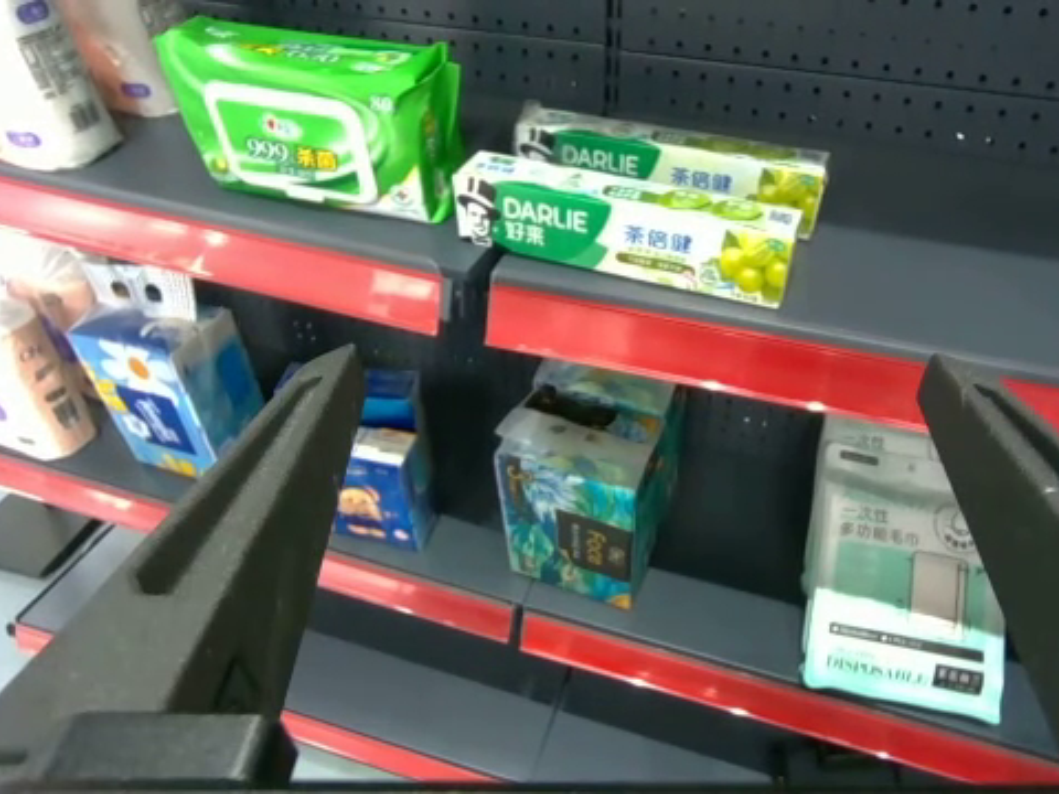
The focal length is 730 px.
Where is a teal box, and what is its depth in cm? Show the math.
Pixel: (164, 365)
Opposite edges: (111, 413), (241, 341)
Apparent size = sqrt((241 - 111)^2 + (413 - 341)^2) = 149 px
Physical size ≈ 15.2 cm
Depth = focal length * physical size / apparent size = 730 * 15.2 / 149 = 74.5 cm
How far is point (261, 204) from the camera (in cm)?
49.6
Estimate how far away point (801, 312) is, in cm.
42.8
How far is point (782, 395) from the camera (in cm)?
42.5
